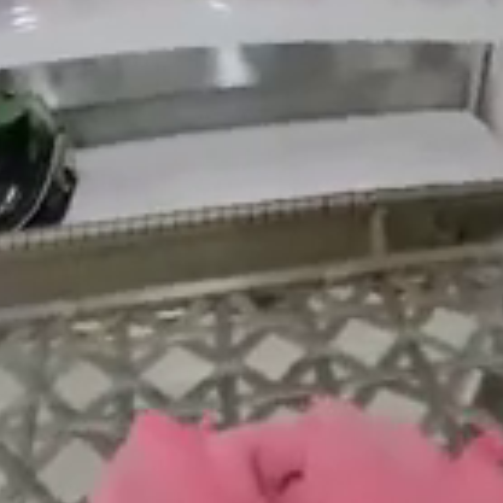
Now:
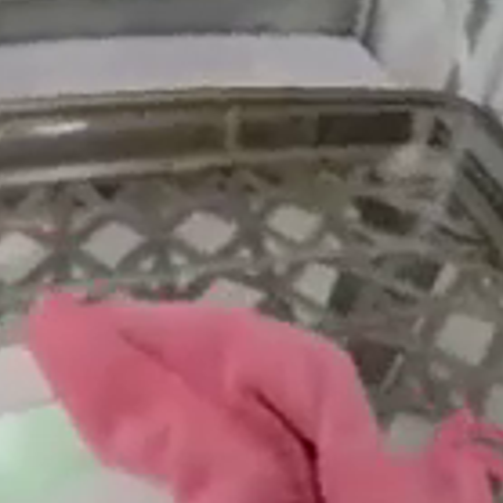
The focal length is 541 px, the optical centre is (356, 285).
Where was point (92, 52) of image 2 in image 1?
[220, 143]
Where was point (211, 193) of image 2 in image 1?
[364, 301]
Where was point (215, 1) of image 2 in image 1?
[330, 87]
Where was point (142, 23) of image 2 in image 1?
[264, 112]
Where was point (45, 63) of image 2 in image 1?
[174, 157]
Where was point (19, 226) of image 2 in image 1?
[180, 340]
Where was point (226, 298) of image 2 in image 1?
[381, 410]
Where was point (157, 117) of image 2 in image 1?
[303, 224]
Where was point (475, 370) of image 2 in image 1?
out of view
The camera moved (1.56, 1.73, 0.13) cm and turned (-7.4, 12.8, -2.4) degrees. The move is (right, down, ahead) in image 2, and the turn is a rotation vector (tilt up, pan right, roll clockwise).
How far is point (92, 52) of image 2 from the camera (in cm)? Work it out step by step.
Match in image 1: (220, 143)
Lens distortion: too large to triangulate
Estimated depth: about 125.9 cm
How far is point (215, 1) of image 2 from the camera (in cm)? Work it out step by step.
Match in image 1: (330, 87)
Lens distortion: too large to triangulate
Estimated depth: about 143.2 cm
